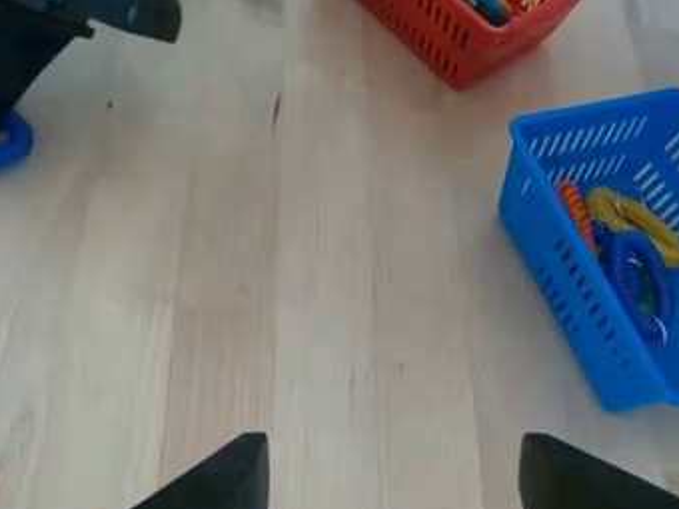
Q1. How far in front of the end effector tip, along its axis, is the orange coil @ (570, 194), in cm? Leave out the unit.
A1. 23

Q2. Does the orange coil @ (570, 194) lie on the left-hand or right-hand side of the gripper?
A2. right

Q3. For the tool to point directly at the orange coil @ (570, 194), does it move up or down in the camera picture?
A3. up

